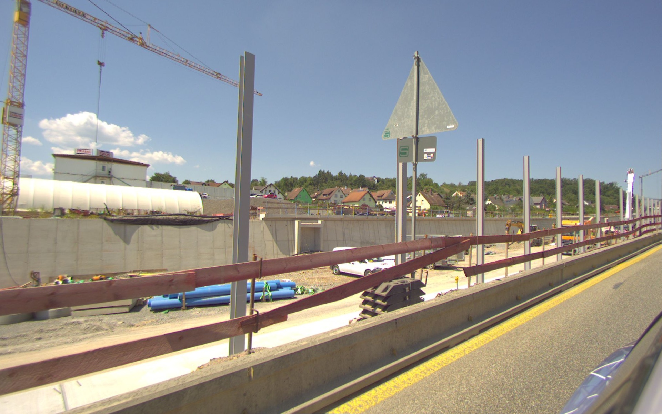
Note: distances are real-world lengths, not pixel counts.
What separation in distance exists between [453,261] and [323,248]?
44.6 ft

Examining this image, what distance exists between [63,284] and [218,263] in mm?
10003

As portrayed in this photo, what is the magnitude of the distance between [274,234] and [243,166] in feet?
84.2

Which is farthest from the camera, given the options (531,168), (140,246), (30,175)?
(30,175)

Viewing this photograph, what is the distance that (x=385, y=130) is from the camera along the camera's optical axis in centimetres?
508

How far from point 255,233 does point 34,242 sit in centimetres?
1491

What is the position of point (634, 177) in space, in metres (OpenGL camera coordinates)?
(63.56, 5.05, -70.74)

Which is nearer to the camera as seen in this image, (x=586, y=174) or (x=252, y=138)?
(x=252, y=138)

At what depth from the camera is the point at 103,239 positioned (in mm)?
22922

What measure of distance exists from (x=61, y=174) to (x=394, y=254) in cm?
6515

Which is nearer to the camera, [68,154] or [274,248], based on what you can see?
[274,248]

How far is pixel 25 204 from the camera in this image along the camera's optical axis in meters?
43.8

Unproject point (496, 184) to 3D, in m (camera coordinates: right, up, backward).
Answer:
(6.81, 0.72, -13.71)

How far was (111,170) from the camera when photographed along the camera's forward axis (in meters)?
66.0

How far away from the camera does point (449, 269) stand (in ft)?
83.5

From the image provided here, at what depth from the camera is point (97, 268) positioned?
879 inches

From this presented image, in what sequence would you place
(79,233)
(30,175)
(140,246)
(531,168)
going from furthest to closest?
1. (30,175)
2. (140,246)
3. (79,233)
4. (531,168)

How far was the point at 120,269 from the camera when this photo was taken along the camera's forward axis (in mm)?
23179

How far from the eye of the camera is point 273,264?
3073cm

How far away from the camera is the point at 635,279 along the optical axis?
721 centimetres

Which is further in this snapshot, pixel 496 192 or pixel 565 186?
pixel 565 186

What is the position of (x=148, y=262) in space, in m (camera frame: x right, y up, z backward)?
(-12.69, -4.07, -24.33)

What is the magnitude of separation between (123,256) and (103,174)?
51.3 metres
